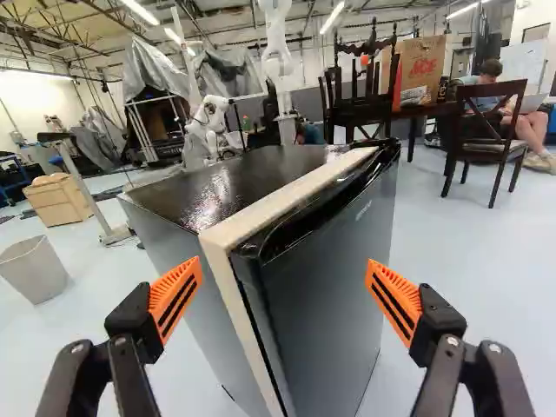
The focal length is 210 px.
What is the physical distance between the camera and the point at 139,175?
15.228 feet

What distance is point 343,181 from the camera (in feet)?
1.044

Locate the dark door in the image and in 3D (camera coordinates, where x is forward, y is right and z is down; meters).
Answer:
[326, 291], at (0.300, 0.056, 0.108)

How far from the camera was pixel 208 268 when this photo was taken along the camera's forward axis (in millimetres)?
238

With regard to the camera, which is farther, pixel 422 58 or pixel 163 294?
pixel 422 58

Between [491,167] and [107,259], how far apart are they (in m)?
4.060

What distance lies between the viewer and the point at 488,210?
159.6cm

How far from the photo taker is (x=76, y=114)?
5.714 metres

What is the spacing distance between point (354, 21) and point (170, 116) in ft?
19.696

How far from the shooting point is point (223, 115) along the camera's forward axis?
2.395 m

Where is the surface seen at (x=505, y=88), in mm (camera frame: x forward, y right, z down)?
(1316, 1438, -853)

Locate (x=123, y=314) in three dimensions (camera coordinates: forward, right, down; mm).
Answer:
(108, -86, 51)

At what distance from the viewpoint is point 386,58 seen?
2.024 meters

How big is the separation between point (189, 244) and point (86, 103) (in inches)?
335.97

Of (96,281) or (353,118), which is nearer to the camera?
(96,281)

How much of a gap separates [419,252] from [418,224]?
35.9 cm

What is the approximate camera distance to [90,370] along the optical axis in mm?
96

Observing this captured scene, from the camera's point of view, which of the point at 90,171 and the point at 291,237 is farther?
the point at 90,171
